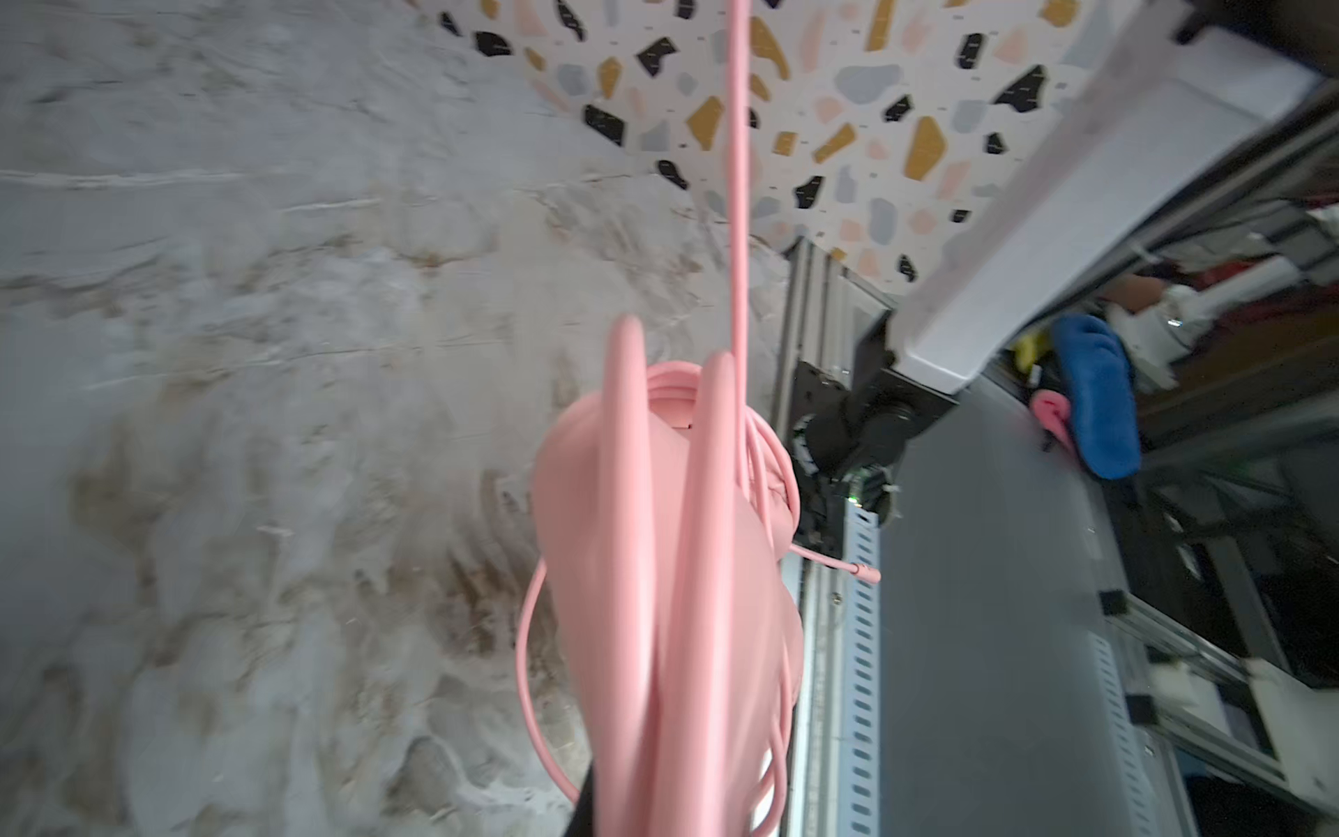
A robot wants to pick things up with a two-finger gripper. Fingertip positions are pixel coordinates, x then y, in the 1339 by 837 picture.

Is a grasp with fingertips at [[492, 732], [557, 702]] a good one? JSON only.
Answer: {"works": true}

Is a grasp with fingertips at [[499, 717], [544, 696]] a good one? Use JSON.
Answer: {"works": true}

